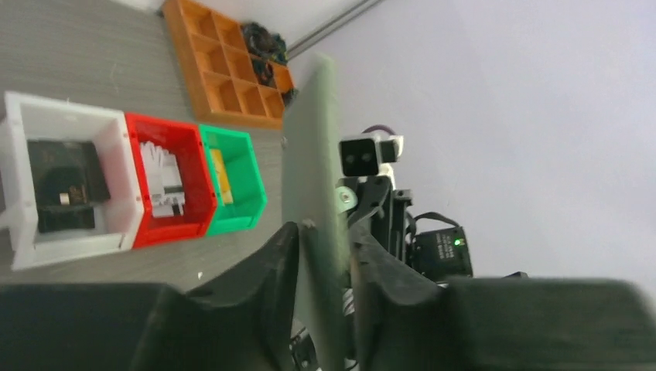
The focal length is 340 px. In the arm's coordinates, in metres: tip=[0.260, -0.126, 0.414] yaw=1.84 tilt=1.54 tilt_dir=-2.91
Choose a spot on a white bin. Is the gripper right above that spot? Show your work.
White bin: at (42, 117)
Where the gripper would land: (18, 344)
Gap right in the picture ≈ -0.098 m (measured parallel to the ground, though from here the point appears right of the landing spot)
Gap up in the picture ≈ 0.215 m
Picture right, in the arm's axes = (cos(yaw), sin(yaw)) = (cos(1.84), sin(1.84)) = (-0.266, 0.964)
Picture up, in the arm's axes = (-sin(yaw), cos(yaw)) = (-0.964, -0.266)
Move = gap right * picture right + gap up * picture up = -0.098 * (-0.266, 0.964) + 0.215 * (-0.964, -0.266) = (-0.181, -0.152) m
Target = tip + move = (0.260, -0.126) + (-0.181, -0.152) = (0.079, -0.278) m
Length of the move = sqrt((-0.181)^2 + (-0.152)^2) = 0.236 m
Lined up (within 0.02 m)? 0.236 >= 0.02, so no
